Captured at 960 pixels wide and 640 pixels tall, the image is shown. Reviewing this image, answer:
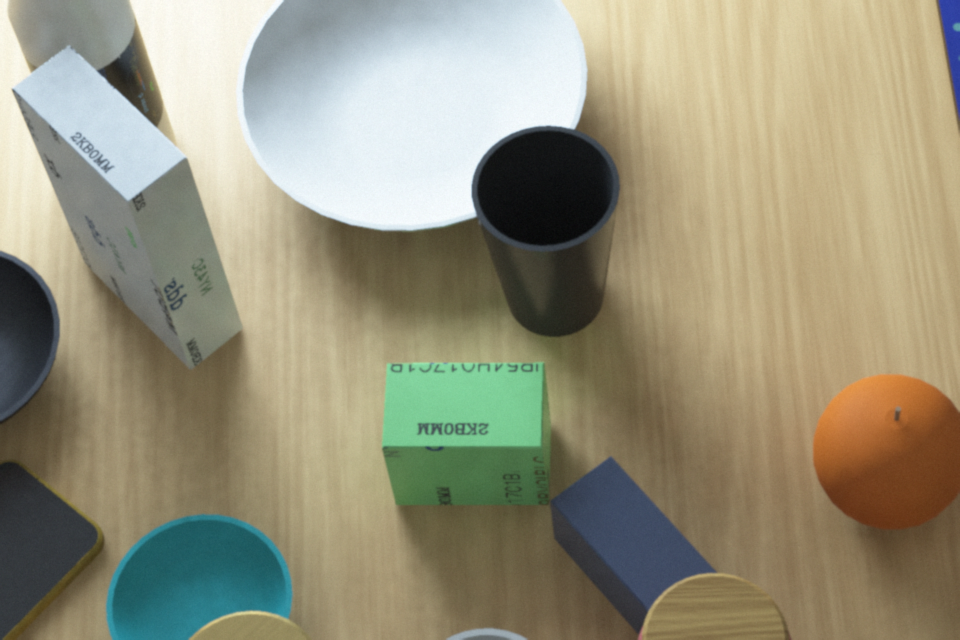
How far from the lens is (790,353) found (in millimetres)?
1237

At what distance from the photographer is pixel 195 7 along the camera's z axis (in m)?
1.374

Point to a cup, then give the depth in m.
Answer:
(548,208), 1.240 m

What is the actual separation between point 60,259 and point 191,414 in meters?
0.122

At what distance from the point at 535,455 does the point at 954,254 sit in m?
0.261

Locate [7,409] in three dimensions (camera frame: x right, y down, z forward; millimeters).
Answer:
(-241, 46, 1242)

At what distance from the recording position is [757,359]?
4.058 ft

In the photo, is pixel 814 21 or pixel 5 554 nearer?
pixel 5 554

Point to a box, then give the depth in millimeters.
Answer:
(467, 433), 1155 millimeters

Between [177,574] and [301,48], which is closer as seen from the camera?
[177,574]

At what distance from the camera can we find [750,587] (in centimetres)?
105.6

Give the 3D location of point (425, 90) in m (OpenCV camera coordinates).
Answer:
(-0.030, -0.125, 1.329)

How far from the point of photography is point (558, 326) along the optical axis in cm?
124.0

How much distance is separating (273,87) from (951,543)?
0.435 meters

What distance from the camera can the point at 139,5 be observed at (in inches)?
54.23

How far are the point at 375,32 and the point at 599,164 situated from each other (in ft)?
0.691

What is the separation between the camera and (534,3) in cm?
132.0

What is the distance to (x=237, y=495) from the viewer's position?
122.1cm

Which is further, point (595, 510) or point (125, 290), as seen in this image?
point (125, 290)
